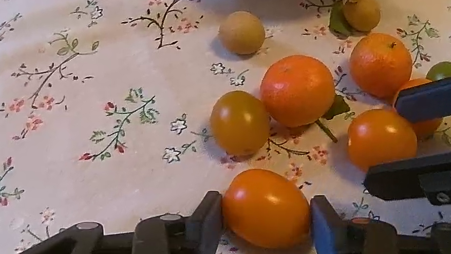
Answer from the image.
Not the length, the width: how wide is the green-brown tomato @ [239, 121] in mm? About 29 millimeters, judging by the image.
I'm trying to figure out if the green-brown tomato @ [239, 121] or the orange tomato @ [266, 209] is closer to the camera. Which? Going with the orange tomato.
